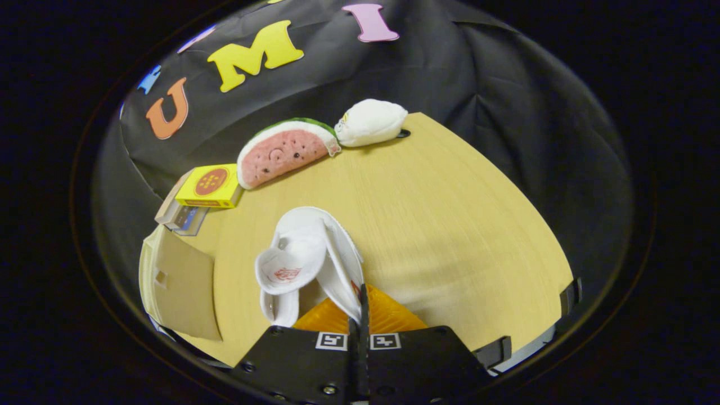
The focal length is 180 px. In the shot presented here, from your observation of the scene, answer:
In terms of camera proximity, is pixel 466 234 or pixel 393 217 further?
pixel 393 217

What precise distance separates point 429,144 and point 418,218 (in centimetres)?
26.2

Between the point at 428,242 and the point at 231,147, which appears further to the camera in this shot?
the point at 231,147

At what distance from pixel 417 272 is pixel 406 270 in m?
0.01

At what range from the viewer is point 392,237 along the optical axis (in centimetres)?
26.4

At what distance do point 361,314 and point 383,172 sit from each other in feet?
1.08

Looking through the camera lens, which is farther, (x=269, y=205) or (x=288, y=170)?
(x=288, y=170)

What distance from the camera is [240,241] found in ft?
1.11

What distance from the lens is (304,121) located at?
0.40 metres

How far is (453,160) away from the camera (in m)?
0.36

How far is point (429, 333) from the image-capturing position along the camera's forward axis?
2.44 inches

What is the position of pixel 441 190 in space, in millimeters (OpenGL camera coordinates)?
(136, 32, -305)

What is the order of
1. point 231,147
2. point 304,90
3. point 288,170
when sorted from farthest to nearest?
point 231,147, point 304,90, point 288,170

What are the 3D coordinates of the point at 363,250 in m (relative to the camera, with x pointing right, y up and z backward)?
(-0.003, -0.075, -0.262)

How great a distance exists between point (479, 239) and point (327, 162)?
0.40 metres

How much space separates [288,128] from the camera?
0.38 meters

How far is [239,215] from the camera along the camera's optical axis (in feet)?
1.31

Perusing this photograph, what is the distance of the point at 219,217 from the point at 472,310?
62.8cm

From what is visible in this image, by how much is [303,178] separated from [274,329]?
0.42m

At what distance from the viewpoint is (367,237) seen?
0.28 metres

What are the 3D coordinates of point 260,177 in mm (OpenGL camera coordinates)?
(-278, 87, -420)

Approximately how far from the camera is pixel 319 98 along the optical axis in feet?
1.83

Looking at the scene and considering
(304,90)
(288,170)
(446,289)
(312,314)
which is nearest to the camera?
(312,314)
